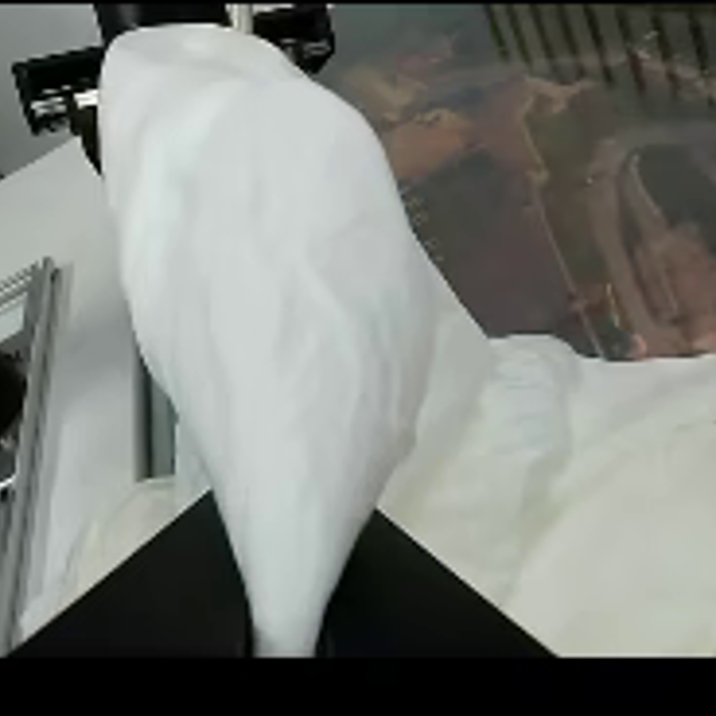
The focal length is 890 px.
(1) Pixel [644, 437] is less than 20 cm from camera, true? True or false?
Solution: False.
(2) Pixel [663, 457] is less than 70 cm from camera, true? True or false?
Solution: True.
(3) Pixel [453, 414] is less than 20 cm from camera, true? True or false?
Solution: False.
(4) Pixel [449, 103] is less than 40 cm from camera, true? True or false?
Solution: False.
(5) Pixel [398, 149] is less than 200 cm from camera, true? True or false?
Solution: True.
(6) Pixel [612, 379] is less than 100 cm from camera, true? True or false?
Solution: True.
